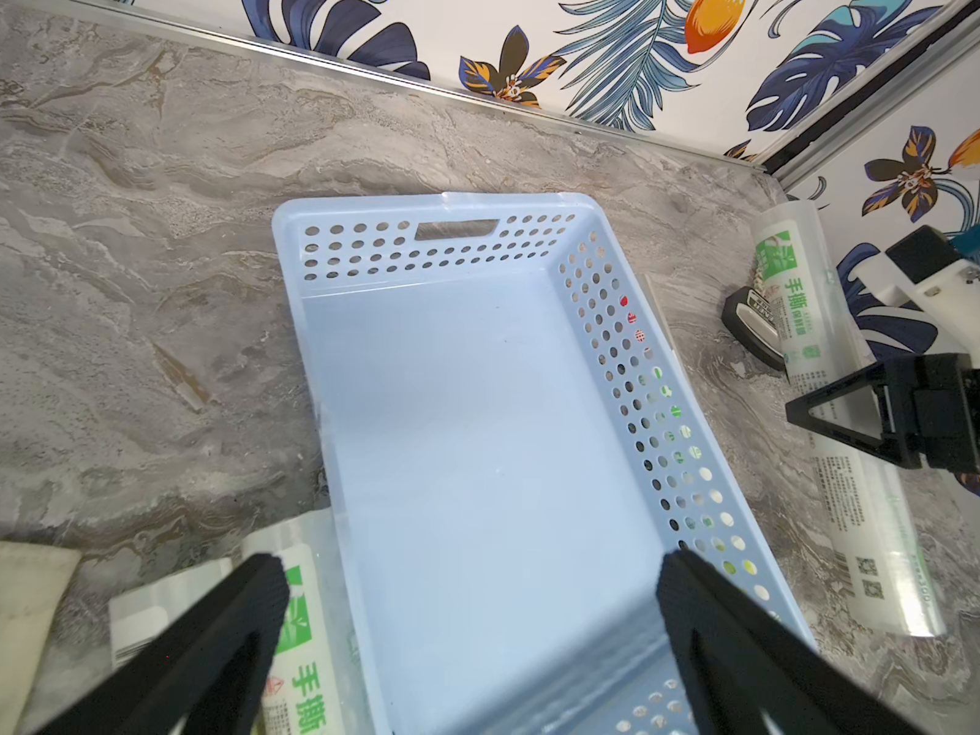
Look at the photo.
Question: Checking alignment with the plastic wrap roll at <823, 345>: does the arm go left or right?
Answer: right

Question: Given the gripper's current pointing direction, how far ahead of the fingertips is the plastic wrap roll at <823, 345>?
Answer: 0.231 m

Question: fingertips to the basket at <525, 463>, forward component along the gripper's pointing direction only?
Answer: 0.183 m

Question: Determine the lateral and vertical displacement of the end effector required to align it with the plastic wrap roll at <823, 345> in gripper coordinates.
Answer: 0.279 m to the right, 0.059 m down

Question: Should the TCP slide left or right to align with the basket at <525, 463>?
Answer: right

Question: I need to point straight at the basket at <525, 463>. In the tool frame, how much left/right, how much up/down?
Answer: 0.039 m to the right, 0.129 m down

